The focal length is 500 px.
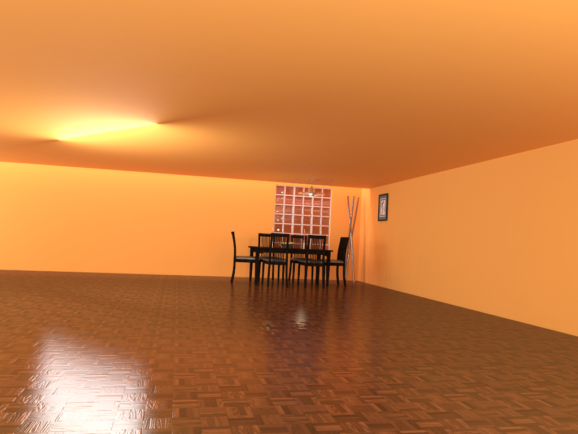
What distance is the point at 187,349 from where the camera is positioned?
122 inches

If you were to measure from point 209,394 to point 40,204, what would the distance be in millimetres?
7237

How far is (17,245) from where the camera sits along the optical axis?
27.0ft

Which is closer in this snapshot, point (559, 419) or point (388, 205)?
point (559, 419)

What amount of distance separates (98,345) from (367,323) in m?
2.31

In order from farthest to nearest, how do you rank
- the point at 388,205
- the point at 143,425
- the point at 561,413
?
the point at 388,205, the point at 561,413, the point at 143,425

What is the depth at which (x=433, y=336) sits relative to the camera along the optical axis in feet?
13.0

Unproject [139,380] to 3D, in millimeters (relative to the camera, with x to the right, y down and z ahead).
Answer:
(-714, 779, 2385)

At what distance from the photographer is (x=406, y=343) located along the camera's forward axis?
3.60 metres

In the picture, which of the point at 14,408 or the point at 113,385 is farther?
the point at 113,385

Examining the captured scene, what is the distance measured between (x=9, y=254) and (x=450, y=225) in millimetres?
6889

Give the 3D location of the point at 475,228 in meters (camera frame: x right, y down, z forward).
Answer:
(2.18, 0.13, 5.84)

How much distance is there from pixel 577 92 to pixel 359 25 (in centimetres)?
170

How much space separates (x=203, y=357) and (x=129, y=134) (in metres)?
3.05

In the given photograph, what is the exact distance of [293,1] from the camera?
213 cm

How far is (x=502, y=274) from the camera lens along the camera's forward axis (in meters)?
5.31

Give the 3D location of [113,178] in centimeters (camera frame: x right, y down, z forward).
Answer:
(-301, -66, 860)

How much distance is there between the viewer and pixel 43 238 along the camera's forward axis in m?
8.32

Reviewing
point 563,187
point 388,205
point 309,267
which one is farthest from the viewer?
point 309,267

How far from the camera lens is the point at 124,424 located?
1836 mm

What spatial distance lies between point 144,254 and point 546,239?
632cm

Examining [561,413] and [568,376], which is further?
[568,376]

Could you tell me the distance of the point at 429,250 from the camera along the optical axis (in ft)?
22.6
